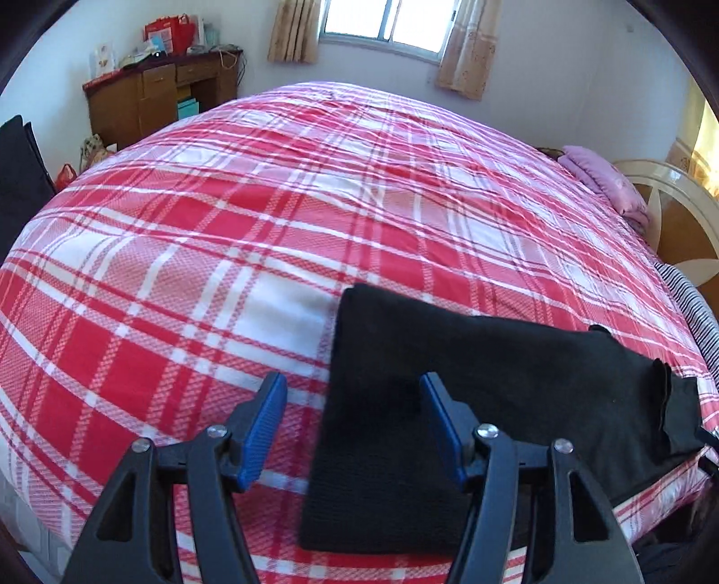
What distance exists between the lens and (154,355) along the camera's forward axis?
0.106 meters

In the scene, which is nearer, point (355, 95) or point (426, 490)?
point (426, 490)

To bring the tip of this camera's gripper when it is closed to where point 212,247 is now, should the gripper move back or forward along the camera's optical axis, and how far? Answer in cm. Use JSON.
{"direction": "forward", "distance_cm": 2.1}

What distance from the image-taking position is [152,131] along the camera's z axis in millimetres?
1014

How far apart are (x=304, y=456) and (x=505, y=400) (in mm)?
104

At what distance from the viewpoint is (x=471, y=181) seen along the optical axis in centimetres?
35.2

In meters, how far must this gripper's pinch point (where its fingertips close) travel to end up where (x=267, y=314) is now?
0.053

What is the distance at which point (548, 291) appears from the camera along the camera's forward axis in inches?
8.66

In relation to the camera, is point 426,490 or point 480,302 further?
point 480,302

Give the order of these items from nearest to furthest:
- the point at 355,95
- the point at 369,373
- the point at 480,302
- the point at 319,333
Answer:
the point at 369,373, the point at 319,333, the point at 480,302, the point at 355,95

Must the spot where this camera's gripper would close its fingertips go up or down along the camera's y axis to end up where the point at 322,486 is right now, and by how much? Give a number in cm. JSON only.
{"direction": "down", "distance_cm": 3.4}

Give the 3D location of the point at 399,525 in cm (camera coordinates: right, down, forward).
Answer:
(1.9, 8.6, 8.2)

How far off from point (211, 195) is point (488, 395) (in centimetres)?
23.6

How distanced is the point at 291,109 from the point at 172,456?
51.9 centimetres

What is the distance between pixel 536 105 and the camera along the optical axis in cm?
137.1

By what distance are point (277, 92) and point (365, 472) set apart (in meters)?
0.883

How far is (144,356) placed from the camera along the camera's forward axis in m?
0.104

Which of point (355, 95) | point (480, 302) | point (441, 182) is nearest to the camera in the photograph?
point (480, 302)

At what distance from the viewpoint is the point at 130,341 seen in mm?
105

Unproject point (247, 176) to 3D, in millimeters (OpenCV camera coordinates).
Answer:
(-95, -119, 219)

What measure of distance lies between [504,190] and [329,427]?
0.447 m

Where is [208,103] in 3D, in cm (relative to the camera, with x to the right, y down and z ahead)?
(-107.2, -152.5, 143.5)

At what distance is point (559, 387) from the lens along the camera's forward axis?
0.430 ft

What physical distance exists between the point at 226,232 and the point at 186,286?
0.053 metres

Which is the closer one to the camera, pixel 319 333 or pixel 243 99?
pixel 319 333

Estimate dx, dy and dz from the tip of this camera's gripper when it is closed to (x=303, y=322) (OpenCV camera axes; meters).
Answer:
(-0.025, -0.027, 0.011)

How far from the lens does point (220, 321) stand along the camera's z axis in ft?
0.417
